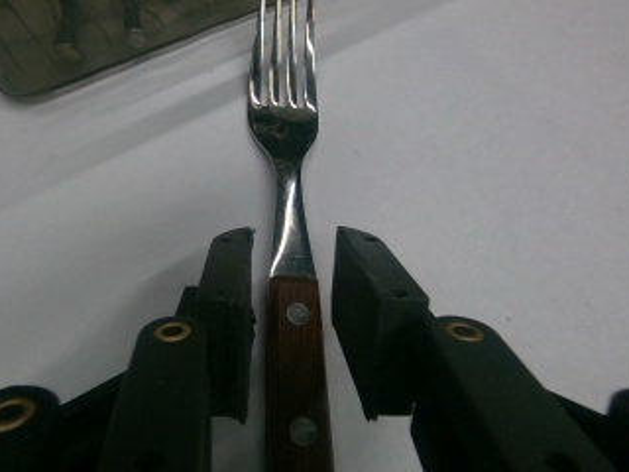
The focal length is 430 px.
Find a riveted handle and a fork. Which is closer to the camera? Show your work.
Riveted handle: pixel (299, 453), depth ≈ 7.9 cm
Fork: pixel (282, 115), depth ≈ 14.6 cm
Compare the depths: 7.9 < 14.6
Answer: riveted handle
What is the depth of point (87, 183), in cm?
12.9
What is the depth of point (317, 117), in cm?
14.8
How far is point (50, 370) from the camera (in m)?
0.104
